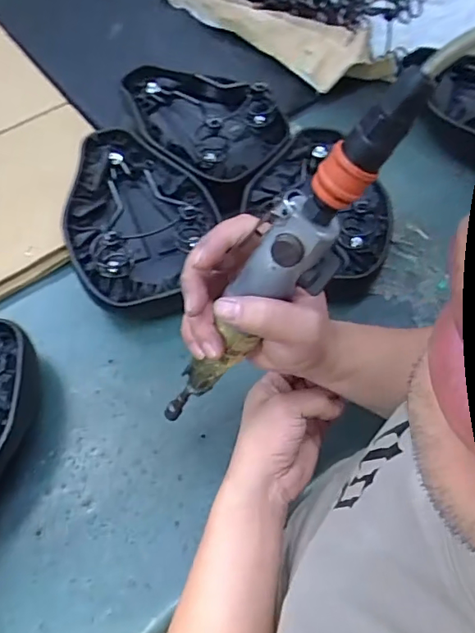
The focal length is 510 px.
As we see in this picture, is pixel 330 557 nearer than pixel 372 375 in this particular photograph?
Yes

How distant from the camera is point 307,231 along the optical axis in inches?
11.52

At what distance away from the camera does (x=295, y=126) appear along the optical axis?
0.833 m

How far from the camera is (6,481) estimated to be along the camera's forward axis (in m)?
0.554

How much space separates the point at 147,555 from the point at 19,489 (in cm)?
15.9

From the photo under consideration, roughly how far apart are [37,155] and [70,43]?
47.0 cm

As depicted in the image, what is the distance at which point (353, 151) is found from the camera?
264 millimetres

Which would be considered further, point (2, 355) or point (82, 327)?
point (82, 327)

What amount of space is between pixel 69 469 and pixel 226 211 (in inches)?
15.99

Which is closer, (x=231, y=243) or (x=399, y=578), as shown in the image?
(x=399, y=578)

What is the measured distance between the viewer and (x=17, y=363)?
0.569 meters

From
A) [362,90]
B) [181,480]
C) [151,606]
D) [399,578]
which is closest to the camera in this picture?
[399,578]

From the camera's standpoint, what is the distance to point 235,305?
0.323 m

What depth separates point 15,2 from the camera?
3.492 ft

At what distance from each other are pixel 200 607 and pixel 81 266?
396 millimetres

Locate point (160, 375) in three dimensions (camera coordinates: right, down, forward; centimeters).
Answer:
(-9.3, 7.2, 61.9)

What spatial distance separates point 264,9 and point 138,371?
0.657 meters

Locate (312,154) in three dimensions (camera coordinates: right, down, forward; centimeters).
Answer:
(10.4, -22.5, 71.6)

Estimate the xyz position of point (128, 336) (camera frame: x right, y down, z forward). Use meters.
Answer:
(-0.138, 0.025, 0.648)

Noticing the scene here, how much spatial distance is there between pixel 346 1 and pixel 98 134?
1.563ft

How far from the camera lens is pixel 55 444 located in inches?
22.70

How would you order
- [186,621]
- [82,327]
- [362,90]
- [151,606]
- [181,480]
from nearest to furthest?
1. [186,621]
2. [151,606]
3. [181,480]
4. [82,327]
5. [362,90]

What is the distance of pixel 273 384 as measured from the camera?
0.454 metres
